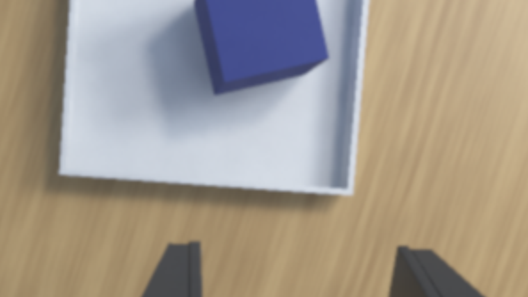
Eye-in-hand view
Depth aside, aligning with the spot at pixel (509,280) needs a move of 4 inches right and 3 inches down.
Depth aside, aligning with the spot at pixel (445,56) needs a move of 3 inches right and 0 inches up.
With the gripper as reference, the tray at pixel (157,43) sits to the left.
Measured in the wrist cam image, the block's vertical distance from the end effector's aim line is 1 inch up.
